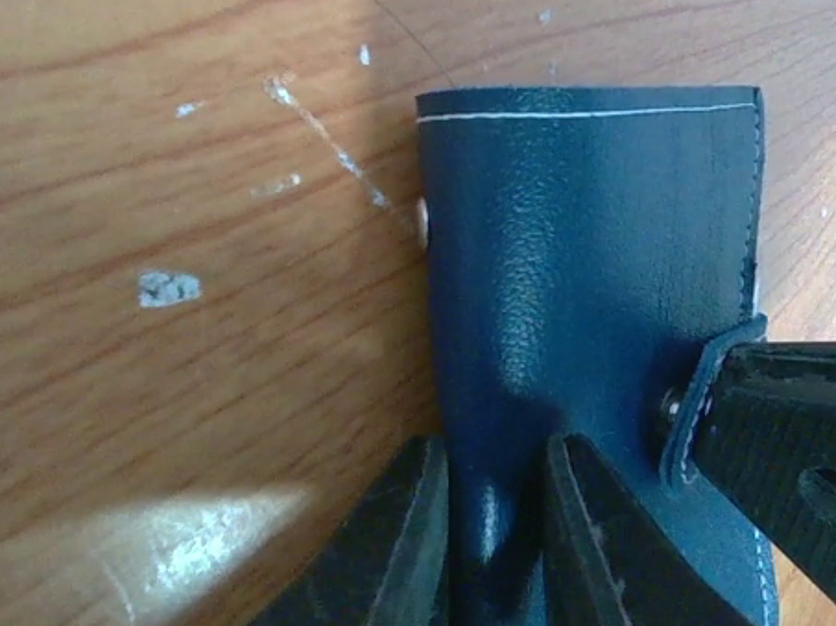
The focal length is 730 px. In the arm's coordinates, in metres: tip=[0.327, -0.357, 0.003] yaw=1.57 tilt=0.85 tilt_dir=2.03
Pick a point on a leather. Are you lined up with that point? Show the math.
Leather: at (595, 209)
Spot straight below the gripper: (491, 480)
Error right in the picture ≈ 0.010 m
Error up in the picture ≈ 0.036 m
Picture right, in the arm's axes = (cos(yaw), sin(yaw)) = (cos(1.57), sin(1.57)) = (0.001, 1.000)
Picture up, in the arm's axes = (-sin(yaw), cos(yaw)) = (-1.000, 0.001)
Move = error right × picture right + error up × picture up = 0.010 × (0.001, 1.000) + 0.036 × (-1.000, 0.001) = (-0.036, 0.010) m
Target = tip + move = (0.327, -0.357) + (-0.036, 0.010) = (0.291, -0.347) m
Distance to move = √((-0.036)² + 0.010²) = 0.037 m
Lined up (within 0.02 m)? 0.037 ≥ 0.02, so no
